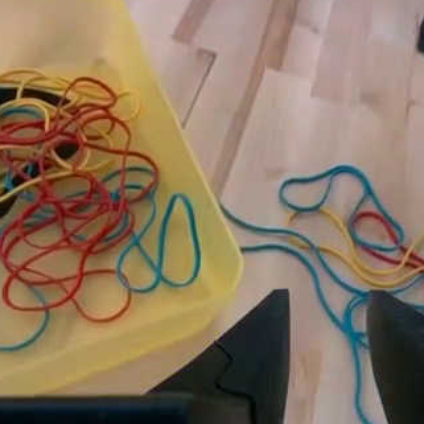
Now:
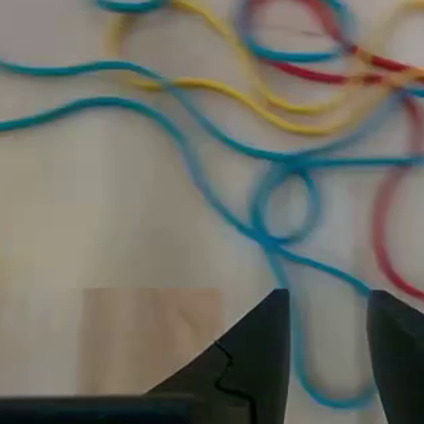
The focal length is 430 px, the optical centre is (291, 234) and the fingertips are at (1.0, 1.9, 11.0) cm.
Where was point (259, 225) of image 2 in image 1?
[348, 324]
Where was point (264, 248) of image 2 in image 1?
[349, 337]
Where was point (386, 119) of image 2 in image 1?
[416, 285]
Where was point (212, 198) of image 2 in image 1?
[325, 306]
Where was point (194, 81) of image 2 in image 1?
[326, 248]
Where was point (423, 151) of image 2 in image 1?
out of view
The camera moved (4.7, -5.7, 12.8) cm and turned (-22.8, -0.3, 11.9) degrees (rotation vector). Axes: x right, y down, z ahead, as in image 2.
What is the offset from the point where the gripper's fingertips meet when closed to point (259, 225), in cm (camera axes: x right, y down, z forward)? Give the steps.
Match in image 1: (348, 324)
Lens distortion: small
Corrected for the turn = (348, 324) rotated by (22.8, 0.3, -11.9) degrees = (350, 138)
Shift in x = 350 - 259 = 91 px
Pixels from centre = 350 - 291 = 59 px
Depth = (focal length * move right - pixels from centre * move ahead) / shift = (430 * 4.7 - 59 * 12.8) / 91 = (2021 - 755.2) / 91 = 1265.8 / 91 = 13.9 cm
Right of the camera = (x - centre x) * depth / focal length = (259 - 291) * 13.9 / 430 = -1.0 cm
Down from the camera = (y - centre y) * depth / focal length = (225 - 234) * 13.9 / 430 = -0.3 cm
From the fingertips = (right, down, depth) - fingertips = (-1.0, -0.3, 13.9) - (1.0, 1.9, 11.0) = (-2.0, -2.2, 2.9) cm
Between the fingers? no
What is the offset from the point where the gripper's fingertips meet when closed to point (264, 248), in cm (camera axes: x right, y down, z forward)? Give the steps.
Match in image 1: (349, 337)
Lens distortion: small
Corrected for the turn = (349, 337) rotated by (22.8, 0.3, -11.9) degrees = (353, 150)
Shift in y = 150 - 248 = -98 px
Pixels from centre = 150 - 234 = -84 px
Depth = (focal length * move down - pixels from centre * move ahead) / shift = (430 * (-5.7) - (-84) * 12.8) / (-98) = (-2451 - (-1075.2)) / (-98) = -1375.8 / (-98) = 14.0 cm
Right of the camera = (x - centre x) * depth / focal length = (264 - 291) * 14.0 / 430 = -0.9 cm
Down from the camera = (y - centre y) * depth / focal length = (248 - 234) * 14.0 / 430 = 0.5 cm
From the fingertips = (right, down, depth) - fingertips = (-0.9, 0.5, 14.0) - (1.0, 1.9, 11.0) = (-1.9, -1.4, 3.0) cm
Between the fingers? no
